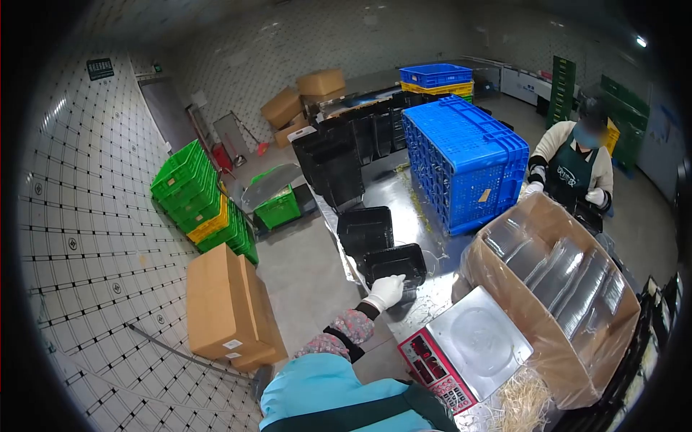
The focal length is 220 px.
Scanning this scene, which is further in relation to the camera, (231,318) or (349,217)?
(231,318)

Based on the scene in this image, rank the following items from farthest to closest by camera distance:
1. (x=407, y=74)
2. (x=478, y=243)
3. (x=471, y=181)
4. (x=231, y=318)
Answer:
(x=407, y=74) > (x=231, y=318) > (x=471, y=181) > (x=478, y=243)

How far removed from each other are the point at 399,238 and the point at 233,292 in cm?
97.4

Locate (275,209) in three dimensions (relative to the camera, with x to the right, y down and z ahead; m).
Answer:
(-0.700, -0.036, 1.887)

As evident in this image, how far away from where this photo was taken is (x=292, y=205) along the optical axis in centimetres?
194.5

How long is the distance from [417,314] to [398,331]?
0.08m

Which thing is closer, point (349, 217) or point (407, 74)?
point (349, 217)

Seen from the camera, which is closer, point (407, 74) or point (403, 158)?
point (403, 158)

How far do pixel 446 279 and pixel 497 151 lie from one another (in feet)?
1.57

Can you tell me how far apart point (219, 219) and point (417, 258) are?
1434mm

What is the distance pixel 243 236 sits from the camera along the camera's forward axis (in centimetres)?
175.6

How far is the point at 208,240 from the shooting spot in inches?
58.13

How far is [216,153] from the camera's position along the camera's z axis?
2912mm

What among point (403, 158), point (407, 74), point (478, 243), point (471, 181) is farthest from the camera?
point (407, 74)

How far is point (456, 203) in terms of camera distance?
725 millimetres

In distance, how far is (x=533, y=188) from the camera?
2.613 ft

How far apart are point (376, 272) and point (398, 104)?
0.99 m

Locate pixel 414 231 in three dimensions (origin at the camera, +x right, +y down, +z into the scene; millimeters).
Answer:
(247, 75, 899)

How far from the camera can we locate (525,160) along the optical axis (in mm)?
589

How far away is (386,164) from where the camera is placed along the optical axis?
4.143 ft

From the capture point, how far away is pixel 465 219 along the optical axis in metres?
0.80

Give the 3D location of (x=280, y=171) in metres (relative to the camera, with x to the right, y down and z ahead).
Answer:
(-0.726, -0.407, 2.055)

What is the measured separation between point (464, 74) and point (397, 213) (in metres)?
1.53
